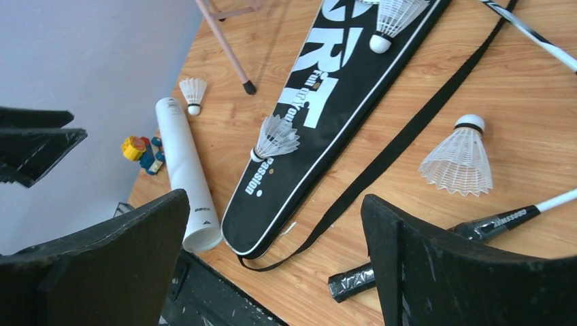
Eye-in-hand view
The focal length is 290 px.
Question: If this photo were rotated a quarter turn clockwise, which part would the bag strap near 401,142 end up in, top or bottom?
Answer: bottom

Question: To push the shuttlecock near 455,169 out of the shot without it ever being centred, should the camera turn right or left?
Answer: left

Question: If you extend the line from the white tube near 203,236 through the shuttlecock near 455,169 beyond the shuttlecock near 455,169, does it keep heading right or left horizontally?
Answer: right

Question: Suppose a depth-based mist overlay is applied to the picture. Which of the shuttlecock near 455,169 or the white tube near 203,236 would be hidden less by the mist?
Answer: the shuttlecock

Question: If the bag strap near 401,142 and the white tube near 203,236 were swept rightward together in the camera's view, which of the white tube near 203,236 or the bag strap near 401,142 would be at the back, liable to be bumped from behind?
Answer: the white tube

